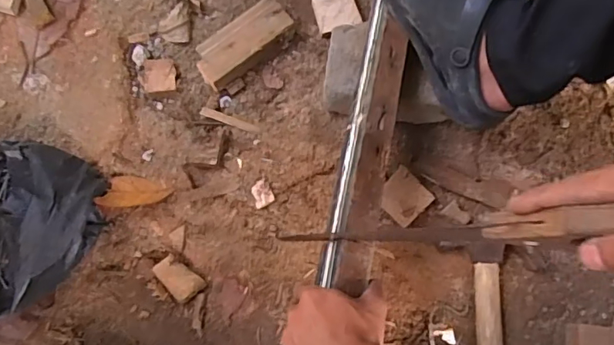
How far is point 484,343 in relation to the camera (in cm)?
60.9

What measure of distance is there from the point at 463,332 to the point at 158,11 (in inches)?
23.53

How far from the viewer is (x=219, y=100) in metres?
0.718

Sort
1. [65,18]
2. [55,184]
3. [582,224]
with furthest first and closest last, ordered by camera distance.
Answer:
[65,18]
[55,184]
[582,224]

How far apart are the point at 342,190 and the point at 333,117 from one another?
0.172 metres

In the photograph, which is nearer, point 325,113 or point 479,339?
point 479,339

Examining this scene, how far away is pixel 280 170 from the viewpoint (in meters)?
0.677

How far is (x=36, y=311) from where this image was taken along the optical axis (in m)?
0.604

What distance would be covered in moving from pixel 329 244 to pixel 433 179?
0.201 meters

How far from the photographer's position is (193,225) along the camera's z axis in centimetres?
66.2

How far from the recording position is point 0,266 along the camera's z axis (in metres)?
0.611

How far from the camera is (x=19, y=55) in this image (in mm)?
708

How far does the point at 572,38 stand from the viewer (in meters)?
0.479

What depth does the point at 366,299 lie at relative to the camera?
49.1cm

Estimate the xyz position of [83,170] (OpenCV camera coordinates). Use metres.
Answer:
(-0.272, -0.002, 0.633)

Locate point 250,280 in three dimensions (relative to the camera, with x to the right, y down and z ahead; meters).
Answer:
(-0.069, 0.133, 0.637)

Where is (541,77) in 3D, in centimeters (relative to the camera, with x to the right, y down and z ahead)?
(23.4, -9.5, 51.8)

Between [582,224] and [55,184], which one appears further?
[55,184]

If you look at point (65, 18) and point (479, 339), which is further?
point (65, 18)

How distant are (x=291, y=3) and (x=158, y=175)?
1.025 feet

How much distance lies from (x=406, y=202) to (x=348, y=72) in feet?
0.590

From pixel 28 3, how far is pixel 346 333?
623 millimetres

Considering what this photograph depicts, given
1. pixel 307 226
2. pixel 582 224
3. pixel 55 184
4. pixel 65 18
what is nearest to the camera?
pixel 582 224
